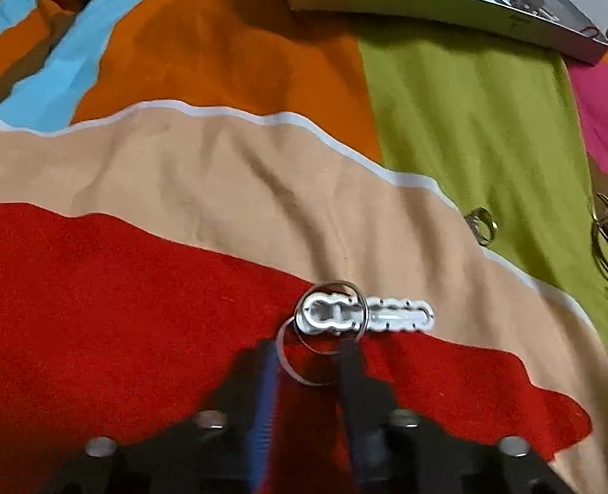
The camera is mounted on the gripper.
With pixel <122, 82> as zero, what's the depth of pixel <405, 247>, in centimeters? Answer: -4.7
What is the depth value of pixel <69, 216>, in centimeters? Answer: 13.1
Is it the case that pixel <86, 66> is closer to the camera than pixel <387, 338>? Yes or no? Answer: No
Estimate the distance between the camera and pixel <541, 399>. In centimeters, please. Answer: 12.5
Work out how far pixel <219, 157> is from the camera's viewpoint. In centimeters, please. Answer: 16.1
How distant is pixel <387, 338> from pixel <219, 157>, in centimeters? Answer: 10.8
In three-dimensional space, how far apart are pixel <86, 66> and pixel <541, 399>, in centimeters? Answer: 36.3
